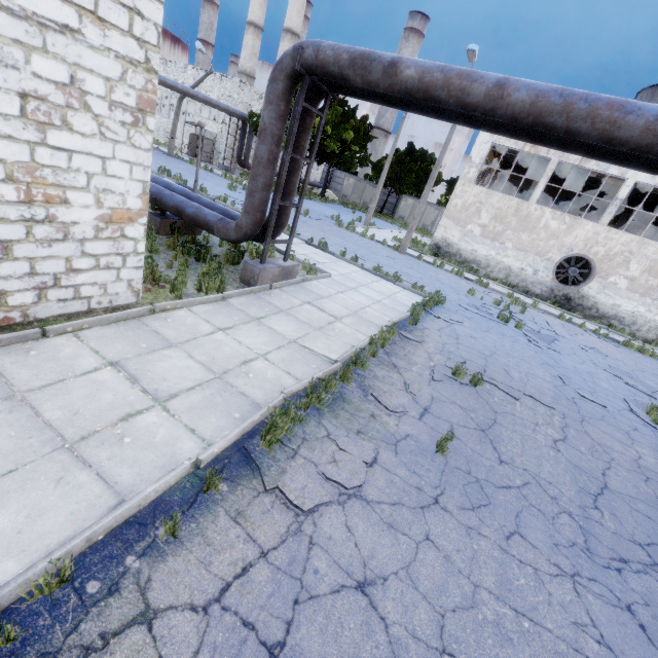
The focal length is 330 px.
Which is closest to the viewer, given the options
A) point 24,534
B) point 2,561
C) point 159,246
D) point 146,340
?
point 2,561

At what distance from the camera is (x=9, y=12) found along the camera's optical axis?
3.36 meters

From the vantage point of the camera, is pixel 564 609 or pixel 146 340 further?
pixel 146 340

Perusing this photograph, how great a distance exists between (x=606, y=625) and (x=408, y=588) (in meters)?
2.26

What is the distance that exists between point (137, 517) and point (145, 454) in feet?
2.31

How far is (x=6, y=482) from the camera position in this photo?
2.88 meters

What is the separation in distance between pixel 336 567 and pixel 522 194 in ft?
172

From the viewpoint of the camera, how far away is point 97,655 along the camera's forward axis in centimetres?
218

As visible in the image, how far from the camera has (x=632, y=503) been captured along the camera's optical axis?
549 cm

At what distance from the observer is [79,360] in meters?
4.44

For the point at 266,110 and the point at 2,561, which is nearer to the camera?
the point at 2,561

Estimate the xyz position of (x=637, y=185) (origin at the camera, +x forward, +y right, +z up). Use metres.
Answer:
(20.66, 19.40, 9.00)

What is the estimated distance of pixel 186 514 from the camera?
3.13 meters

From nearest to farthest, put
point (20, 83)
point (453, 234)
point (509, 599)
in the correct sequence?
1. point (509, 599)
2. point (20, 83)
3. point (453, 234)

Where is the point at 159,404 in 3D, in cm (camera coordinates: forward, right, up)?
(420, -216, -97)

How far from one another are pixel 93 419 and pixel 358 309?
276 inches

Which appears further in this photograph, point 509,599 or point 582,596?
point 582,596

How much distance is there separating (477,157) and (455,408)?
21.6 metres

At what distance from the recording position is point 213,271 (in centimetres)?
775

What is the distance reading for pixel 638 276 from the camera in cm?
1947

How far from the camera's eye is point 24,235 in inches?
169

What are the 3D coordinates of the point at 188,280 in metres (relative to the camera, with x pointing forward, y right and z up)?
(7.75, -3.31, 1.15)

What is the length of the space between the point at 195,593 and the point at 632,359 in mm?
19718
